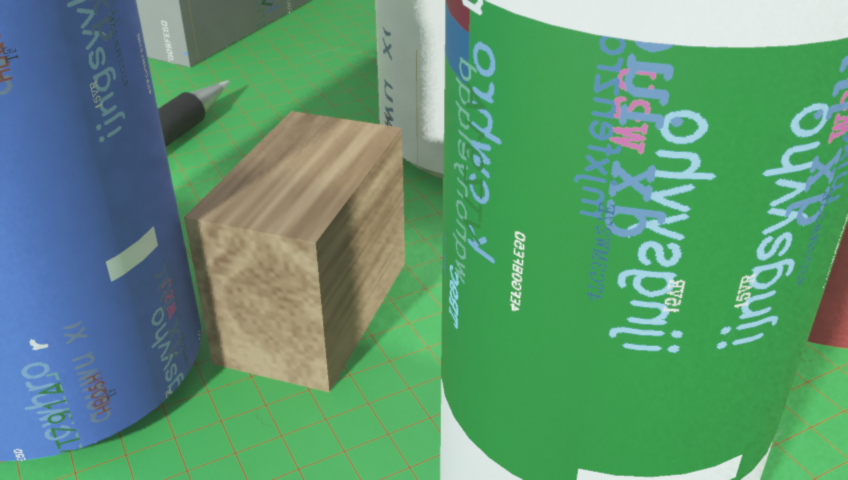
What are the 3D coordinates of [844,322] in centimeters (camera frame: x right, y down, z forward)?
(10.6, 2.1, 21.6)

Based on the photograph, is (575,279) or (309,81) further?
(309,81)

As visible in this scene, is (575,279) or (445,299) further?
(445,299)

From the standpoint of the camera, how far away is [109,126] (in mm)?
161

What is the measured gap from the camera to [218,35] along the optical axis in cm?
37.9

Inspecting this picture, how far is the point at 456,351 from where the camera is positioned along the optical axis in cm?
13.8

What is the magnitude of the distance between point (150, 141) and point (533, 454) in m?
0.100

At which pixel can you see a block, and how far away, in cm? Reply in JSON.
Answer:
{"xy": [300, 247], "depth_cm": 18.5}

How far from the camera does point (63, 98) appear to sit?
150 millimetres

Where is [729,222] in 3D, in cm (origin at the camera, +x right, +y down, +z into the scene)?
(3.6, -0.2, 10.2)

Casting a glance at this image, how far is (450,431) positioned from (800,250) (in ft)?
0.228

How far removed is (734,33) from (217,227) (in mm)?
129

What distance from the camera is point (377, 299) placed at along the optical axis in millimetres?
232

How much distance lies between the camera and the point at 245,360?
0.212 metres

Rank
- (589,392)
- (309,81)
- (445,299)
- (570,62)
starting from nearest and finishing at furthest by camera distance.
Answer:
(570,62), (589,392), (445,299), (309,81)

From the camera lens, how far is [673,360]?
0.114 meters

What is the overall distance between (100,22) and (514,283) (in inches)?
3.57

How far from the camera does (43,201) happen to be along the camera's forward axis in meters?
0.155
